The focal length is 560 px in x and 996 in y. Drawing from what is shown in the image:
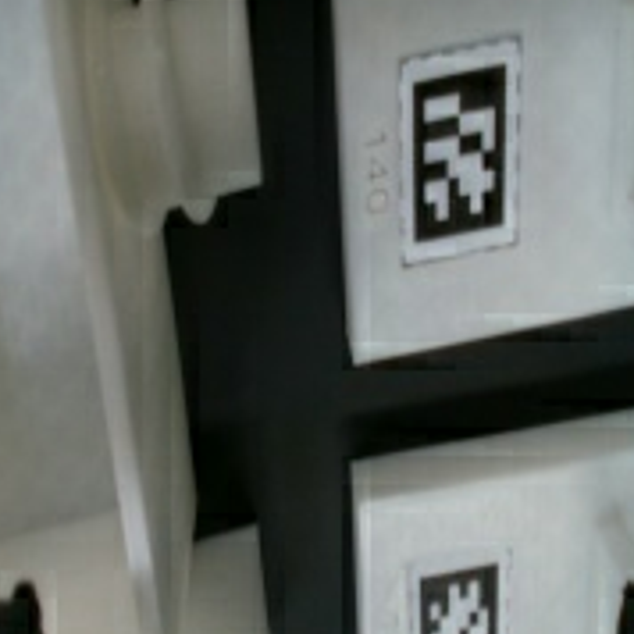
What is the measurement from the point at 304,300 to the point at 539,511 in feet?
0.214

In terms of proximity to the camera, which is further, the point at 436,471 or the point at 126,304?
the point at 436,471

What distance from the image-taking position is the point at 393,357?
144mm

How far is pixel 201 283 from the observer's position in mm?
136

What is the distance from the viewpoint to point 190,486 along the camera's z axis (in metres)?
0.141

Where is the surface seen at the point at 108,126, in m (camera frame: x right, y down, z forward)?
(-0.034, -0.017, 0.091)

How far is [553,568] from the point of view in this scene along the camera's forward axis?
0.476 ft

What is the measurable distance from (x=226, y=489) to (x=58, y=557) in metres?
0.043

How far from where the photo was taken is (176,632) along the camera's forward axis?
11.5 cm

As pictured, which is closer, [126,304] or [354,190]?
[126,304]

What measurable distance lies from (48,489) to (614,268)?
14.0cm

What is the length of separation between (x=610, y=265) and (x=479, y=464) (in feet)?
0.129

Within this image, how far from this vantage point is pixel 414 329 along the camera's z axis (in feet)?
0.425

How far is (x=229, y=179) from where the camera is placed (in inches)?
3.77

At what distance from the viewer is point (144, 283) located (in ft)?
0.365

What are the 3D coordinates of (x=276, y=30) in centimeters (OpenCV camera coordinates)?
(-0.9, -3.6, 12.7)

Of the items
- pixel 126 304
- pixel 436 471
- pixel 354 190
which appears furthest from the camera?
pixel 436 471

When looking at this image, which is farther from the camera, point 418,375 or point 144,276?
point 418,375

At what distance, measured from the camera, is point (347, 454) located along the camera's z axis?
0.148m

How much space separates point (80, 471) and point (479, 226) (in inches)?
4.05

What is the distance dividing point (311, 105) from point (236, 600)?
0.223 feet

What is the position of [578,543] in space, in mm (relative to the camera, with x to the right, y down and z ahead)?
(66, 32, 144)

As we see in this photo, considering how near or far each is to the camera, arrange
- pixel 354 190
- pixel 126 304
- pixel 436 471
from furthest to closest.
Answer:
1. pixel 436 471
2. pixel 354 190
3. pixel 126 304
